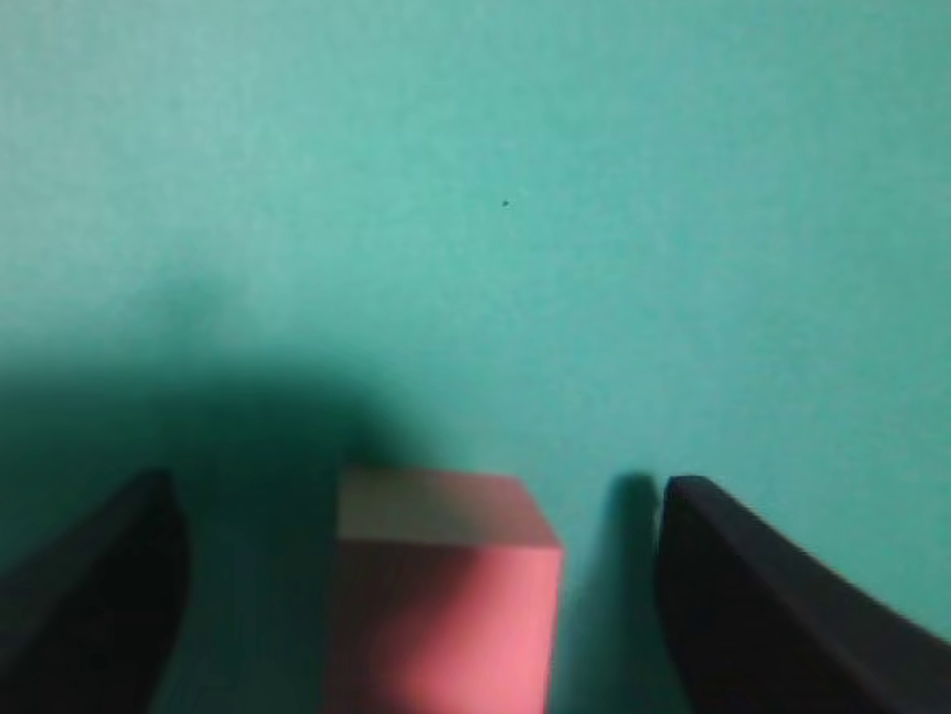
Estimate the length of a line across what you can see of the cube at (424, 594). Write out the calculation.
Real size ≈ 3.0 cm
Edges: (333, 588), (557, 604)
Apparent size = √((557 - 333)² + (604 - 588)²) = 225 px
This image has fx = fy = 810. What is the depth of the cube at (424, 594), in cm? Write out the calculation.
Distance from the camera = focal length · real size / apparent size = 810 · 3.0 / 225 = 10.8 cm
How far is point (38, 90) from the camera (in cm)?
12.3
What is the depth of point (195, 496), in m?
0.13
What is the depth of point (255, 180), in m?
0.13
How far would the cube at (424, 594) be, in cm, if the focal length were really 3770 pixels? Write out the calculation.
Distance from the camera = focal length · real size / apparent size = 3770 · 3.0 / 225 = 50.3 cm
